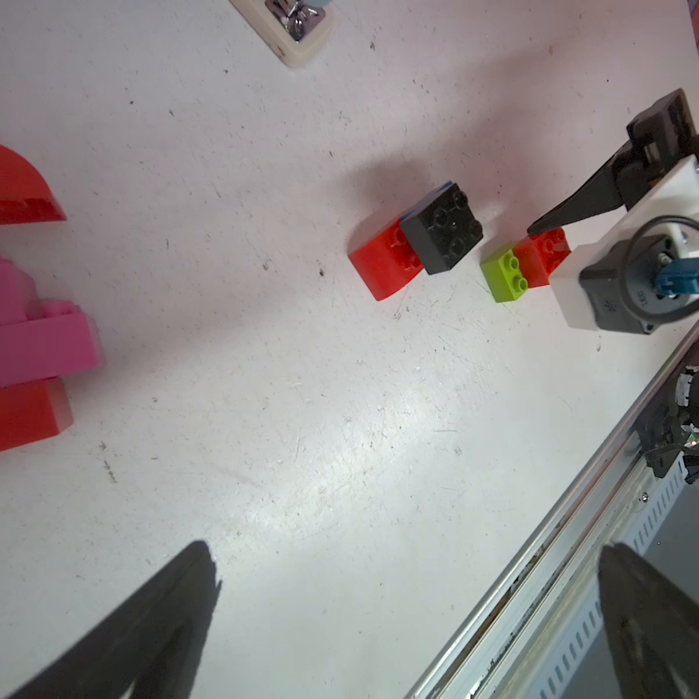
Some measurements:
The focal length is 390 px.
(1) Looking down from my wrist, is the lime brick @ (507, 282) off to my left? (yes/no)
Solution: No.
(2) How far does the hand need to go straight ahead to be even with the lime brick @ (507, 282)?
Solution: 0.208 m.
